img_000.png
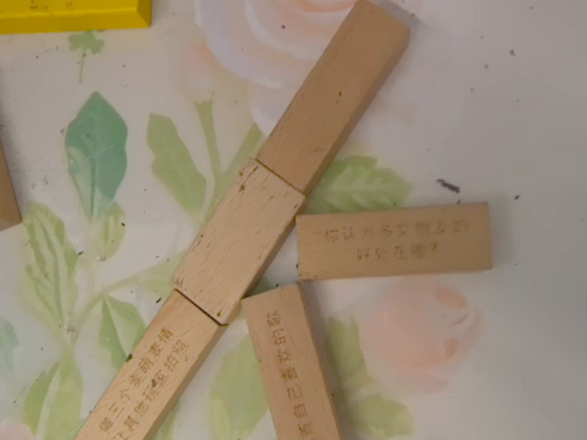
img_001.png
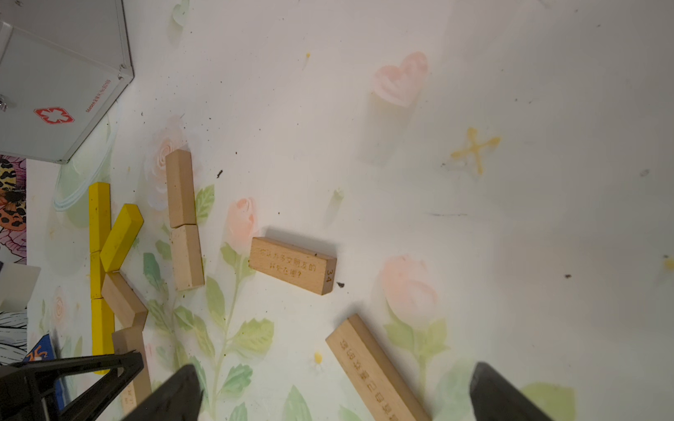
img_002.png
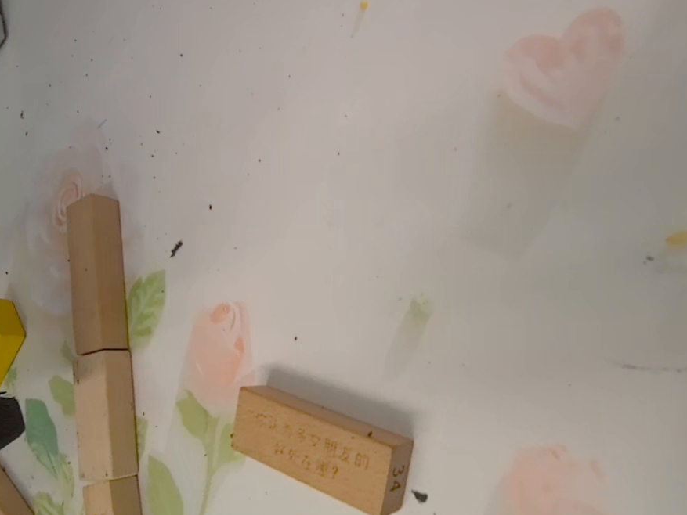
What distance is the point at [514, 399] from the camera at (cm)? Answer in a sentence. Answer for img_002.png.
The camera is 16 centimeters from the point at [514, 399].
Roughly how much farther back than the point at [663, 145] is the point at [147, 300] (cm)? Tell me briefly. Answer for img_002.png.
About 14 centimeters.
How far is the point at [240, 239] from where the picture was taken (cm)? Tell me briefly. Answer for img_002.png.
Roughly 25 centimeters.
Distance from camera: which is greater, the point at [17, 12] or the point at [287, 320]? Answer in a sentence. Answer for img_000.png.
I think the point at [17, 12].
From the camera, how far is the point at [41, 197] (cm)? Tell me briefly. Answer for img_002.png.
Roughly 36 centimeters.
